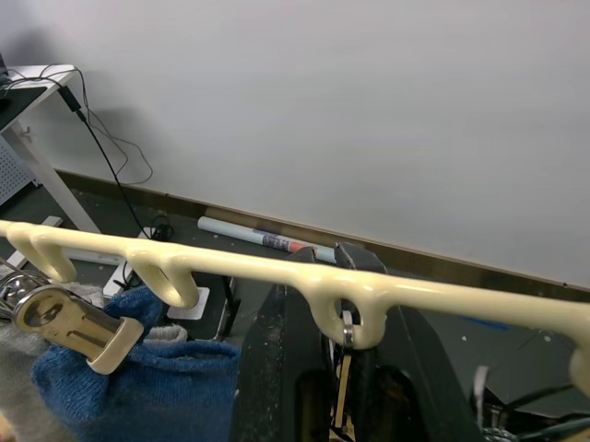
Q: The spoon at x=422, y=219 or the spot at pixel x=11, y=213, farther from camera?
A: I don't see any spoon in this image.
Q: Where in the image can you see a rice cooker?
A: There isn't a rice cooker in this view.
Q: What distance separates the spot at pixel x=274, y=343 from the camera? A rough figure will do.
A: 6 centimeters
